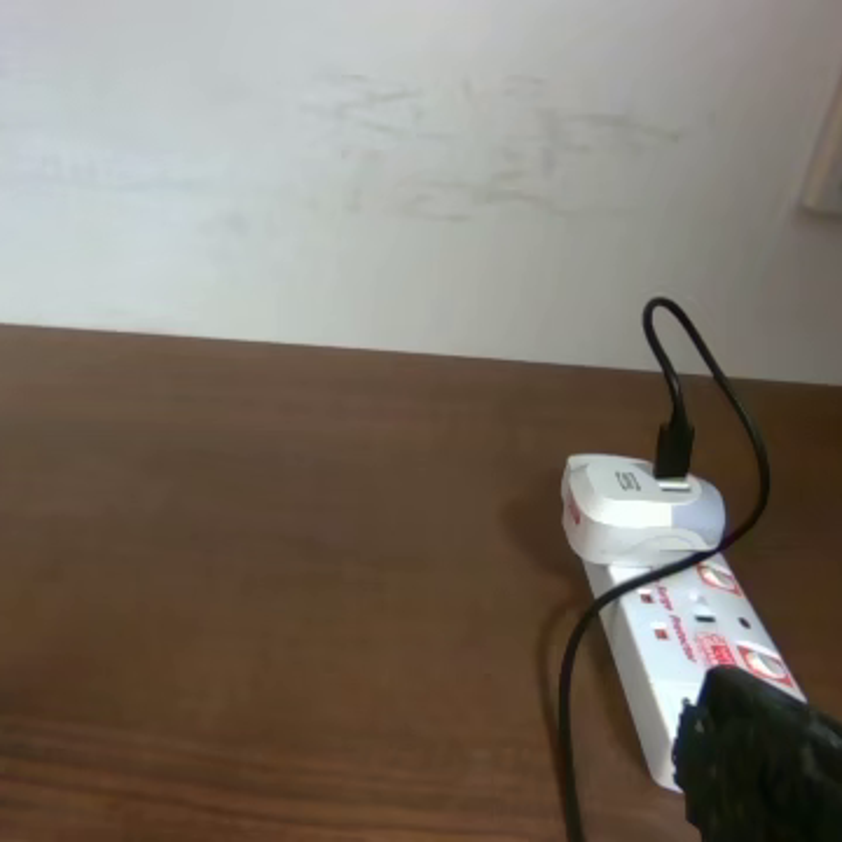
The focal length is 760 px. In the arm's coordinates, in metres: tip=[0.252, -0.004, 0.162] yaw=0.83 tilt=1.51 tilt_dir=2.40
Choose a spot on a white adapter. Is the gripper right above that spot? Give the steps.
White adapter: at (681, 627)
Going straight down, the gripper lands: below the image
Offset right in the image ≈ 0.153 m
Offset up in the image ≈ 0.175 m
Image right, in the arm's axes = (cos(yaw), sin(yaw)) = (cos(0.83), sin(0.83)) = (0.675, 0.738)
Image up, in the arm's axes = (-sin(yaw), cos(yaw)) = (-0.738, 0.675)
Move = offset right * image right + offset up * image up = 0.153 * (0.675, 0.738) + 0.175 * (-0.738, 0.675) = (-0.026, 0.231) m
Goal = tip + move = (0.252, -0.004) + (-0.026, 0.231) = (0.226, 0.227) m
Length of the move = sqrt((-0.026)^2 + 0.231^2) = 0.232 m
Lined up (within 0.02 m)? 0.232 >= 0.02, so no
